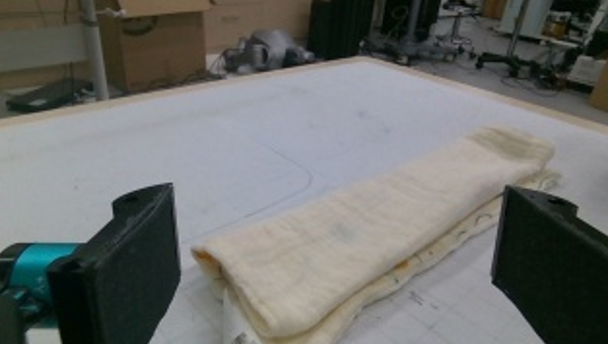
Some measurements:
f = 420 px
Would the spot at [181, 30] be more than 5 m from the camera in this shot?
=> nope
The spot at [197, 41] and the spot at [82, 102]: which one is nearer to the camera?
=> the spot at [82, 102]
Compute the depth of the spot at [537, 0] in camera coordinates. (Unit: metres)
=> approximately 3.47 m
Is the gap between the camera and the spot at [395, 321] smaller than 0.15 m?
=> nope
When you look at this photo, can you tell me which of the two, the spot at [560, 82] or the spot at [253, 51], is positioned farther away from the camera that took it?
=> the spot at [560, 82]
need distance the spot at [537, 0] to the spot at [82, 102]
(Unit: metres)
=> approximately 3.45 m
